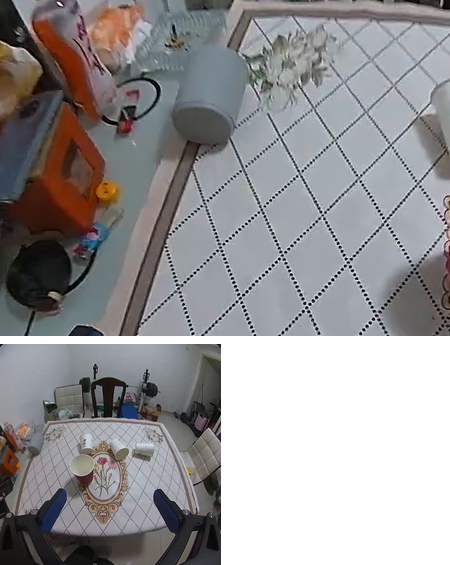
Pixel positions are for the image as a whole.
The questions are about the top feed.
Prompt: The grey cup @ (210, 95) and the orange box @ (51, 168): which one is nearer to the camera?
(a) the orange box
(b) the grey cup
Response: a

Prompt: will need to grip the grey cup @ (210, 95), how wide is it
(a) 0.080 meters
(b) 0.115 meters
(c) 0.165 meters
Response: a

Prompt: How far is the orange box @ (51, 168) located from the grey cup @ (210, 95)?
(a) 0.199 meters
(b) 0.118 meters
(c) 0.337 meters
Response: a

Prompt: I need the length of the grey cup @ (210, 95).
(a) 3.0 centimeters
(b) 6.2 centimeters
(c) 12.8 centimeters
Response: c

